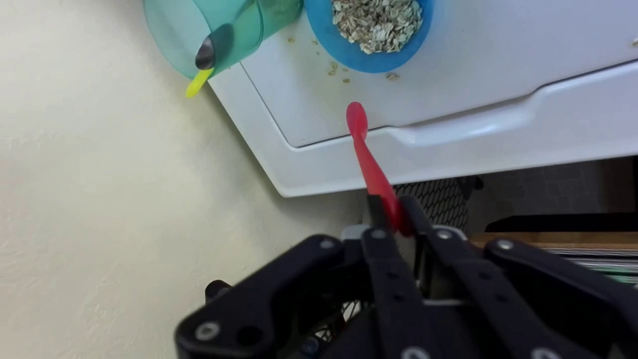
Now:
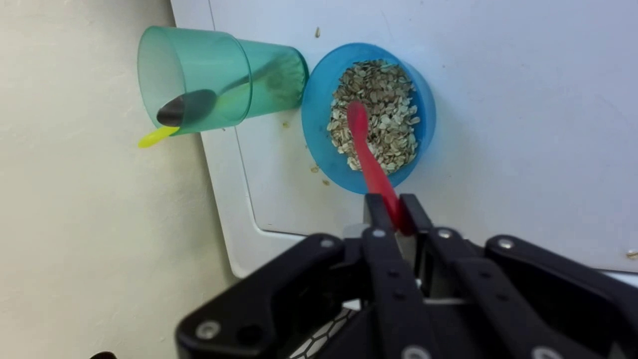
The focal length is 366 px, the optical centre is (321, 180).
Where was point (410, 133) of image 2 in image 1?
[413, 1]
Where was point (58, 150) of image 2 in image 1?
[93, 135]
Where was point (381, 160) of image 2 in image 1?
[391, 37]
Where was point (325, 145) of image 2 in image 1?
[336, 41]
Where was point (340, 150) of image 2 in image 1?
[350, 40]
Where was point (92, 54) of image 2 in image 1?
[79, 35]
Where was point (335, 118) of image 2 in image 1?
[338, 10]
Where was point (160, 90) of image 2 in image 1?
[179, 39]
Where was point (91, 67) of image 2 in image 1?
[84, 48]
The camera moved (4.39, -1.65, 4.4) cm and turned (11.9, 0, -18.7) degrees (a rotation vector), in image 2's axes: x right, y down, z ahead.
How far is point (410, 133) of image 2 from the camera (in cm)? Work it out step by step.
Same point in image 1: (413, 1)
Lens distortion: small
With the camera's turn undone = (413, 1) rotated by (-11.9, 0, 18.7) degrees = (444, 122)
Parallax in x = 444 - 410 = 34 px
Pixels from centre = 444 - 321 = 123 px
Depth = (focal length * move right - pixels from centre * move ahead) / parallax = (366 * 4.39 - 123 * 4.4) / 34 = (1606.74 - 541.2) / 34 = 1065.54 / 34 = 31.3 cm
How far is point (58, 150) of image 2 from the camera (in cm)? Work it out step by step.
Same point in image 1: (93, 135)
Lens distortion: small
With the camera's turn undone = (93, 135) rotated by (-11.9, 0, 18.7) degrees = (112, 141)
Parallax in x = 112 - 58 = 54 px
Pixels from centre = 112 - 321 = -209 px
Depth = (focal length * move right - pixels from centre * move ahead) / parallax = (366 * 4.39 - (-209) * 4.4) / 54 = (1606.74 - (-919.6)) / 54 = 2526.34 / 54 = 46.8 cm
